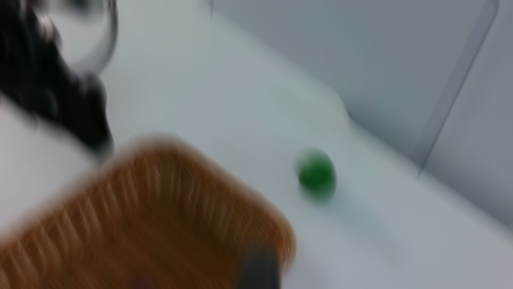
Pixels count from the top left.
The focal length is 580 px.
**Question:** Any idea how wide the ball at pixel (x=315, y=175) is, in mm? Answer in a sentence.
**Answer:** I'd put it at 44 millimetres.

